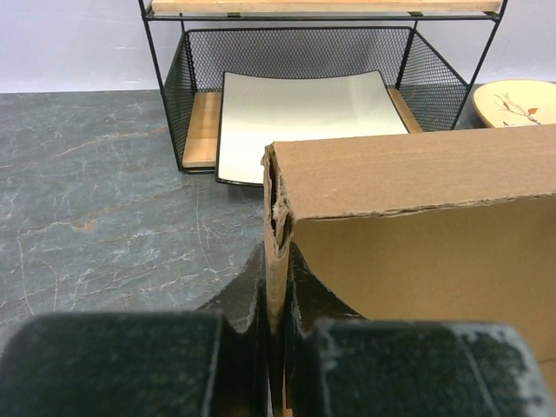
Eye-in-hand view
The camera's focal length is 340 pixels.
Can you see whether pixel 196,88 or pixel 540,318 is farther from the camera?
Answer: Pixel 196,88.
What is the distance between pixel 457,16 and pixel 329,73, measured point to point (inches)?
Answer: ~8.3 inches.
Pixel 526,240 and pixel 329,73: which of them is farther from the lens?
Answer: Pixel 329,73.
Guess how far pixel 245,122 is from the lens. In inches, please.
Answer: ~15.4 inches.
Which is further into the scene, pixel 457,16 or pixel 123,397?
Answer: Pixel 457,16.
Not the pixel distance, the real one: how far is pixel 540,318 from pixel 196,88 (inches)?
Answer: ~17.6 inches.
